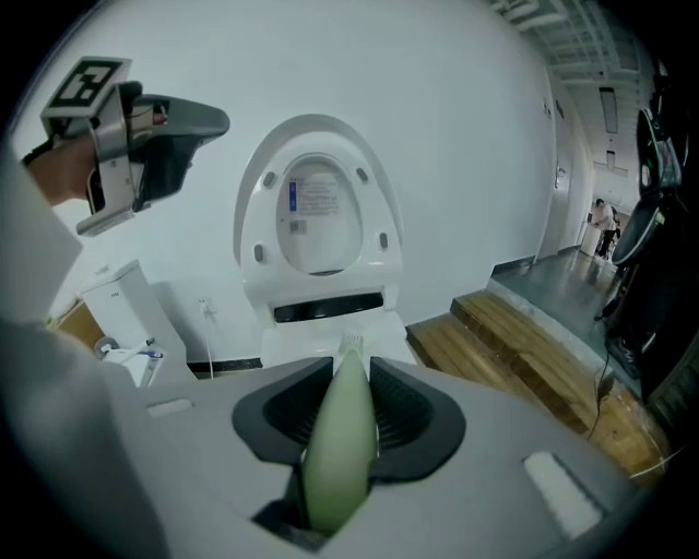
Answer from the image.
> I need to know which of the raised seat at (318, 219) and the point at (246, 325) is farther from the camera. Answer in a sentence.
Ranking the raised seat at (318, 219) and the point at (246, 325) by depth, the farther comes out as the point at (246, 325).
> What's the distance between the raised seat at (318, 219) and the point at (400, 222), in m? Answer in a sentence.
The distance separating the raised seat at (318, 219) and the point at (400, 222) is roughly 0.217 metres.
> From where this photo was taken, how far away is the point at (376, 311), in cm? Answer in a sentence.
The z-distance from the camera to the point at (376, 311) is 44.2 centimetres.
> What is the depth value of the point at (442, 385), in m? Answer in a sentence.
The point at (442, 385) appears at a camera distance of 0.064 metres.
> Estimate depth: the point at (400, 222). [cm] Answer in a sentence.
The estimated depth of the point at (400, 222) from the camera is 39.8 centimetres.
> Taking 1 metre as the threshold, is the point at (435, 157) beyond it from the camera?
no
